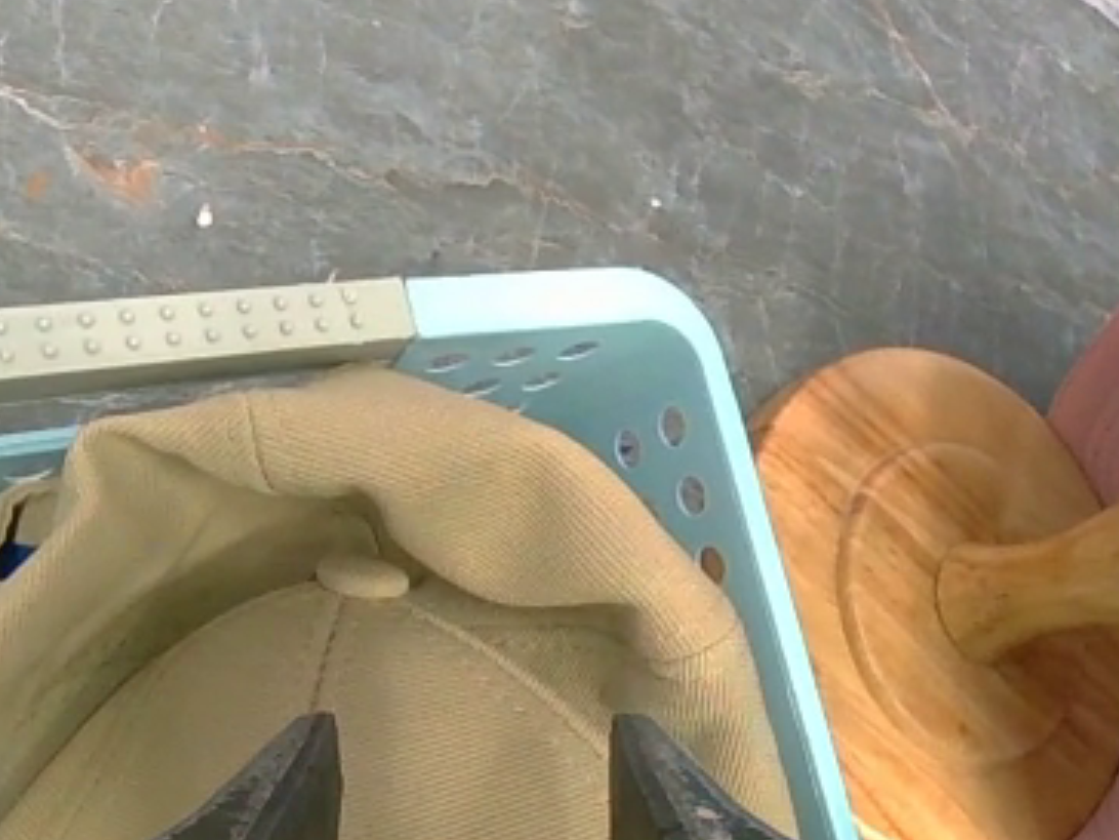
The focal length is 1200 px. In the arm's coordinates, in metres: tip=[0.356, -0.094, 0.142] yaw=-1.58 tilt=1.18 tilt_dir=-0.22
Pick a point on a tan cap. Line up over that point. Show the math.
Tan cap: pixel (385, 552)
Going straight down, the gripper lands at: (209, 811)
Gap right in the image: about 0.009 m
Gap up in the image: about 0.039 m
Image right, in the arm's axes = (cos(yaw), sin(yaw)) = (cos(-1.58), sin(-1.58)) = (-0.009, -1.000)
Image up, in the arm's axes = (-sin(yaw), cos(yaw)) = (1.000, -0.009)
Move = gap right * image right + gap up * image up = 0.009 * (-0.009, -1.000) + 0.039 * (1.000, -0.009) = (0.039, -0.009) m
New position = tip + move = (0.356, -0.094) + (0.039, -0.009) = (0.395, -0.103) m
Distance to move = sqrt(0.039^2 + (-0.009)^2) = 0.040 m
Lined up before moving (within 0.02 m)? 0.040 >= 0.02, so no
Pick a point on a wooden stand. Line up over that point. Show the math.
Wooden stand: pixel (966, 583)
Going straight down, the gripper lands at: (209, 811)
Gap right in the image: about 0.192 m
Gap up in the image: about 0.063 m
Image right, in the arm's axes = (cos(yaw), sin(yaw)) = (cos(-1.58), sin(-1.58)) = (-0.009, -1.000)
Image up, in the arm's axes = (-sin(yaw), cos(yaw)) = (1.000, -0.009)
Move = gap right * image right + gap up * image up = 0.192 * (-0.009, -1.000) + 0.063 * (1.000, -0.009) = (0.061, -0.193) m
New position = tip + move = (0.356, -0.094) + (0.061, -0.193) = (0.417, -0.287) m
Distance to move = sqrt(0.061^2 + (-0.193)^2) = 0.202 m
Lined up before moving (within 0.02 m)? 0.202 >= 0.02, so no
